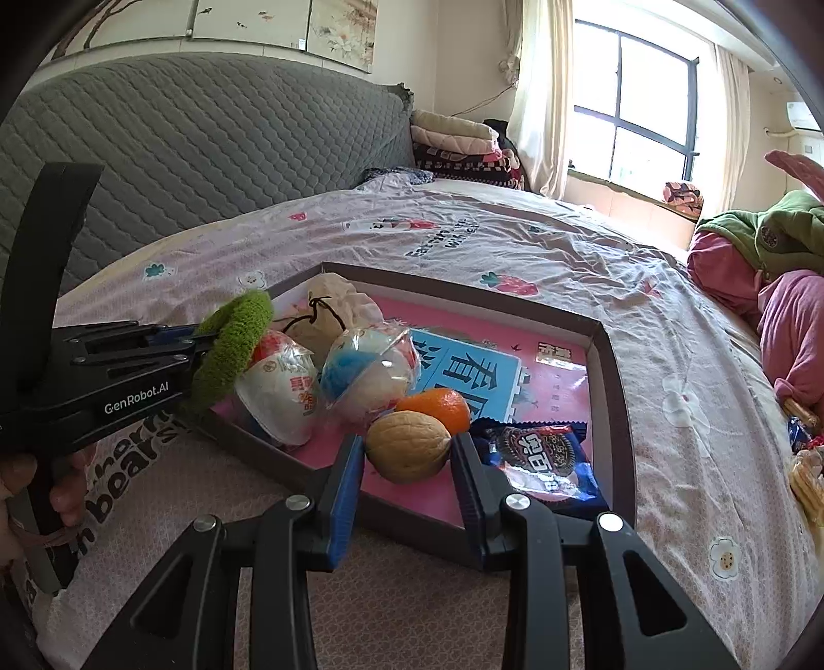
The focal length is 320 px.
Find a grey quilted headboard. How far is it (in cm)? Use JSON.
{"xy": [195, 138], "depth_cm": 50.9}
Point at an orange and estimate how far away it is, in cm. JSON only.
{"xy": [447, 405], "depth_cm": 14.9}
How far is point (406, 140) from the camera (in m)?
1.461
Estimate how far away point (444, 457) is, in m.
0.114
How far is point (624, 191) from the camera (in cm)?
189.9
